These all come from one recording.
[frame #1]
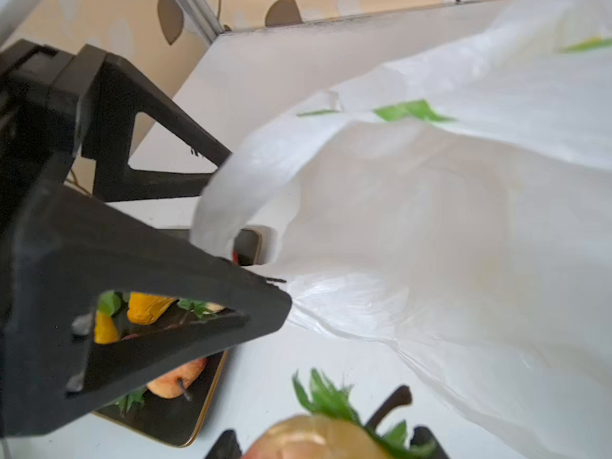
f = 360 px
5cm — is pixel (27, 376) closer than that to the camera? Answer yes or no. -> No
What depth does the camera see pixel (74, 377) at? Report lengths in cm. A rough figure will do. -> About 10cm
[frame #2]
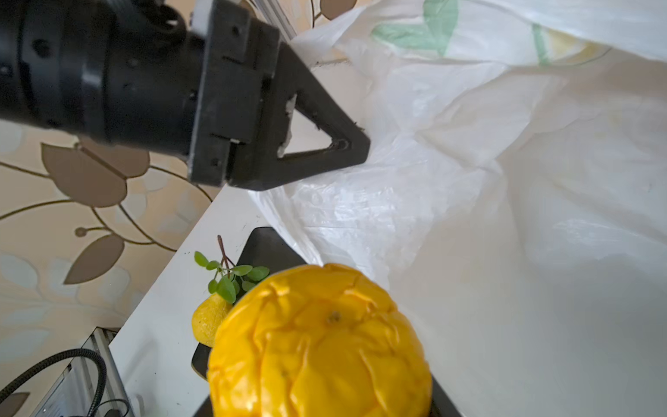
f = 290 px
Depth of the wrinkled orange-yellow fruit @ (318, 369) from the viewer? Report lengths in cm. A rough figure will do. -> About 6cm
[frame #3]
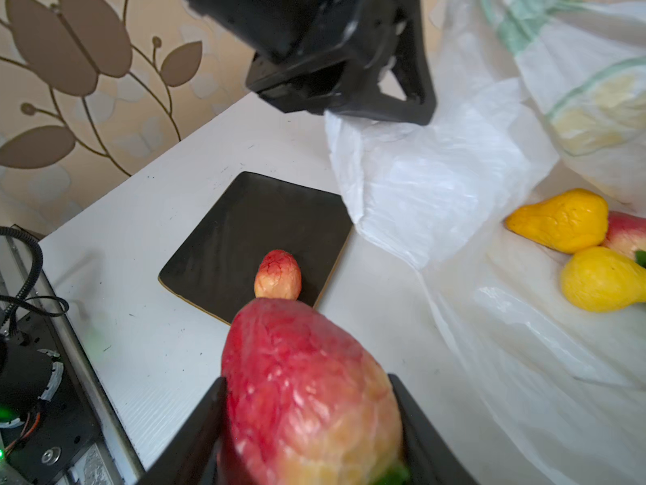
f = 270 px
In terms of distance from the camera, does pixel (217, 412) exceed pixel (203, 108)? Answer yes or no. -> No
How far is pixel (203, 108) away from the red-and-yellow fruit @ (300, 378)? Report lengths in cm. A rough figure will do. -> About 69cm
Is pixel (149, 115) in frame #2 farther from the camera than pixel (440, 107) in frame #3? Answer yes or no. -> No
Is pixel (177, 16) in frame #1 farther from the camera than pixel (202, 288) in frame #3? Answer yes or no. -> Yes
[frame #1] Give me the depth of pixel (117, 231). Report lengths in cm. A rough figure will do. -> About 9cm
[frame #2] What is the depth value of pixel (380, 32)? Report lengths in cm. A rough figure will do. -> About 17cm
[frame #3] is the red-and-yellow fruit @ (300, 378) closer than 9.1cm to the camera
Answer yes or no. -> Yes
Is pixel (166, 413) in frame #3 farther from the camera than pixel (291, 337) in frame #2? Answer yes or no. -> Yes
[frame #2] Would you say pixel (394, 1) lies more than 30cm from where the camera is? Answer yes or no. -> No
